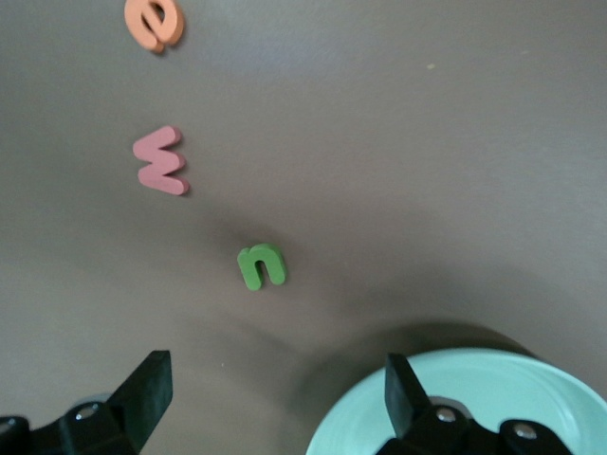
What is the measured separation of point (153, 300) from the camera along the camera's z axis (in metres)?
0.23

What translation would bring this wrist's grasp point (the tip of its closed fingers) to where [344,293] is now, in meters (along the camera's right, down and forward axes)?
(0.034, -0.021, 0.055)

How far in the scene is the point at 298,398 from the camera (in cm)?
24.0

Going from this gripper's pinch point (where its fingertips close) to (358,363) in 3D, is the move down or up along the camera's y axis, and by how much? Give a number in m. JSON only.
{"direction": "down", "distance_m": 0.025}

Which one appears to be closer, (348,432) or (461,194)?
(461,194)

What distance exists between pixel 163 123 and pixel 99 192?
0.183 feet

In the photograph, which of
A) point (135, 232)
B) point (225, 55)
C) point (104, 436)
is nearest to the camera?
point (104, 436)

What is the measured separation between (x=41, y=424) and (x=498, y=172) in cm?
33.8

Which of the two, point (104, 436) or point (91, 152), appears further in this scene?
point (91, 152)

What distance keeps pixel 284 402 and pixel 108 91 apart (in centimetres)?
21.3

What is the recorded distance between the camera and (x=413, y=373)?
12.9 centimetres

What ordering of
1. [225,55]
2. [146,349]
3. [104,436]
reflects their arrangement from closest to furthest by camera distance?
[104,436]
[225,55]
[146,349]

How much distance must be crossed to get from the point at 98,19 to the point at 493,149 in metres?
0.21

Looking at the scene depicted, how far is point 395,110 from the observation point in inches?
7.46

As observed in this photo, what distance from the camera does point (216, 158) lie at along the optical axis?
0.655 ft

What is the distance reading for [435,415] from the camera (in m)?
0.10

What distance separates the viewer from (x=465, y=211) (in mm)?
203

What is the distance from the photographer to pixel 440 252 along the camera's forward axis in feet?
0.69

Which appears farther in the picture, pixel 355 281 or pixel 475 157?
pixel 355 281

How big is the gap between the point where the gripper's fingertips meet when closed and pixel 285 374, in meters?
0.08

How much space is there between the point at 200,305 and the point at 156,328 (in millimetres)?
34

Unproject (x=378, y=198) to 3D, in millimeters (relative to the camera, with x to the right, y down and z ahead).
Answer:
(40, -17, 203)

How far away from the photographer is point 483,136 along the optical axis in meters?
0.19

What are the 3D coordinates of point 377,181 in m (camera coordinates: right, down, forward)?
(0.039, -0.026, 0.200)

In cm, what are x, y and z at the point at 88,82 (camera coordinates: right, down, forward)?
(-11.4, -7.7, 19.1)

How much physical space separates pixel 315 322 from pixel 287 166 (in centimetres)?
9.6

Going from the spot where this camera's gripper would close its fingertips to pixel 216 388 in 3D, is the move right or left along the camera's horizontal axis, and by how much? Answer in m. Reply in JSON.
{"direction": "left", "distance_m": 0.048}
